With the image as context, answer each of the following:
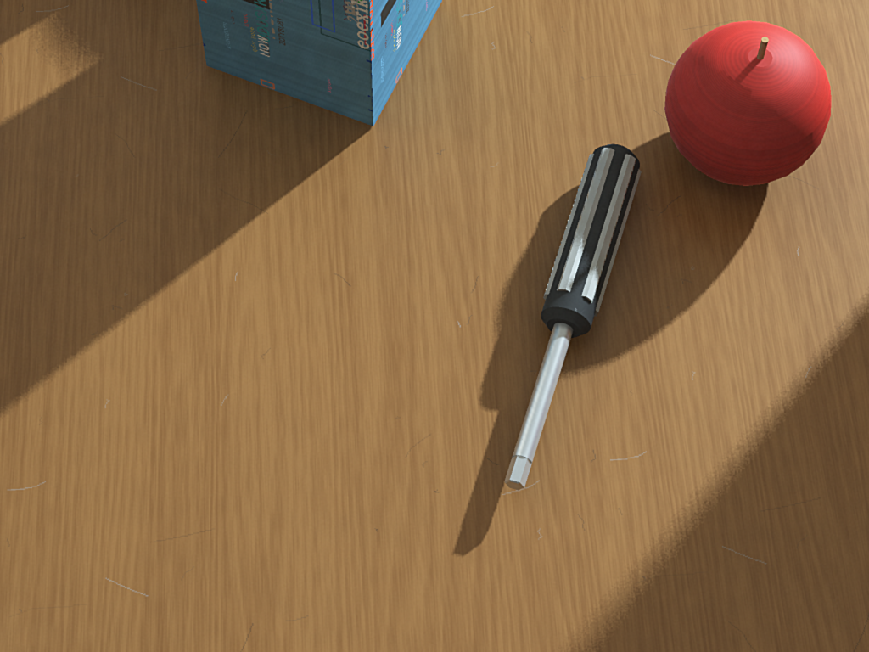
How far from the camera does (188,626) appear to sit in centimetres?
60.2

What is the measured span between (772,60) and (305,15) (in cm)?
16.9

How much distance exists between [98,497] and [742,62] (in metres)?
0.275

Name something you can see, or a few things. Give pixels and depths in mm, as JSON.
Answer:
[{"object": "screwdriver", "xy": [578, 281], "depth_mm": 646}]

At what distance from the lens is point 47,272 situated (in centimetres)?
66.8

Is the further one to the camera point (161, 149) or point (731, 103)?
point (161, 149)

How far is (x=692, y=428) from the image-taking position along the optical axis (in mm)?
640

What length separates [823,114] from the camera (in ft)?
2.156

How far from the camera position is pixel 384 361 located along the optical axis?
65.1 centimetres

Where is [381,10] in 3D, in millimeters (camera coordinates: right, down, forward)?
(-19, -114, 653)

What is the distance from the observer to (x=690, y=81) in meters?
0.656

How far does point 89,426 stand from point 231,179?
11.4 cm

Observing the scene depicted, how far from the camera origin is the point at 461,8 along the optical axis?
730 mm

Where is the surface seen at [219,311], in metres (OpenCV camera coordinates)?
(-0.079, -0.005, 0.661)

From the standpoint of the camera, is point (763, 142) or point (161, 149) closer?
point (763, 142)

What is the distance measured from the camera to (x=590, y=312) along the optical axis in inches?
25.39

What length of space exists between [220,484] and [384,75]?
172mm
